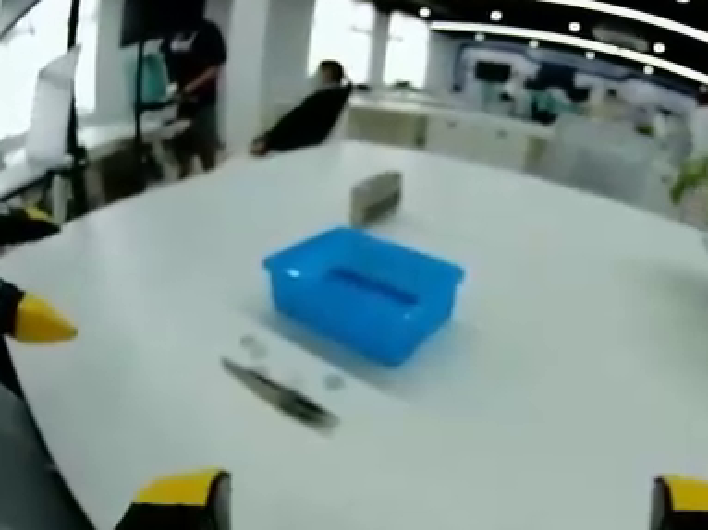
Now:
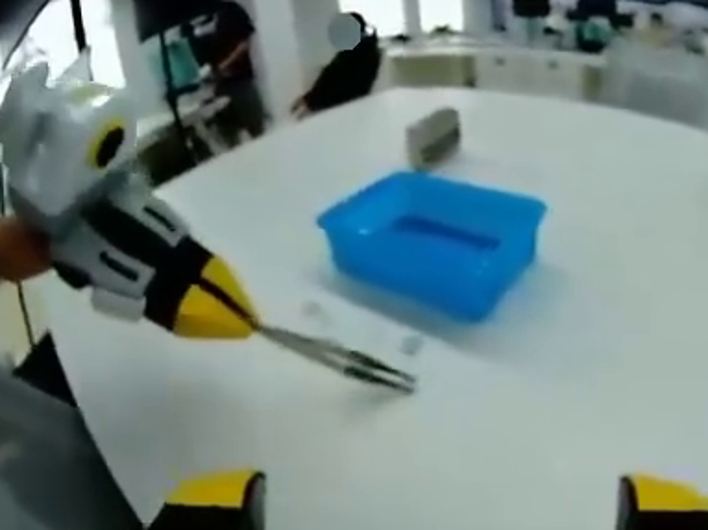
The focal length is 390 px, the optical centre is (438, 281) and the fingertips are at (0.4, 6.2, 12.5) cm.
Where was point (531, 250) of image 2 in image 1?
[448, 309]
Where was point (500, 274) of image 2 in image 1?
[418, 327]
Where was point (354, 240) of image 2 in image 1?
[291, 284]
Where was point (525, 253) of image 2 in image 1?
[443, 312]
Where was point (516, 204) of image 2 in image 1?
[439, 267]
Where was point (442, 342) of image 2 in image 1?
[362, 382]
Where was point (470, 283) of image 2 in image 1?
[391, 333]
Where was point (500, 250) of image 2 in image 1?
[420, 306]
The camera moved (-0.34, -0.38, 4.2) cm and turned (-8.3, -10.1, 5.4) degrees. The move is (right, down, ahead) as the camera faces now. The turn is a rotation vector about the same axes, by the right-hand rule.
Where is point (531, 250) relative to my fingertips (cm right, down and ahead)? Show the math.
Same point in image 1: (448, 309)
Lens distortion: too large to triangulate
Depth ≈ 33.1 cm
Right of the camera = (x - centre x) · depth / focal length = (531 - 438) · 33.1 / 390 = 7.9 cm
Down from the camera = (y - centre y) · depth / focal length = (250 - 281) · 33.1 / 390 = -2.6 cm
From the fingertips = (right, down, depth) - fingertips = (7.9, -2.6, 33.1) - (0.4, 6.2, 12.5) = (7.5, -8.8, 20.6) cm
If I closed now, would that point be between the fingertips? no
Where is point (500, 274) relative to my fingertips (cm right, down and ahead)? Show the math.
Same point in image 1: (418, 327)
Lens distortion: too large to triangulate
Depth ≈ 29.0 cm
Right of the camera = (x - centre x) · depth / focal length = (500 - 438) · 29.0 / 390 = 4.6 cm
Down from the camera = (y - centre y) · depth / focal length = (274 - 281) · 29.0 / 390 = -0.5 cm
From the fingertips = (right, down, depth) - fingertips = (4.6, -0.5, 29.0) - (0.4, 6.2, 12.5) = (4.2, -6.7, 16.5) cm
If I closed now, would that point be between the fingertips? no
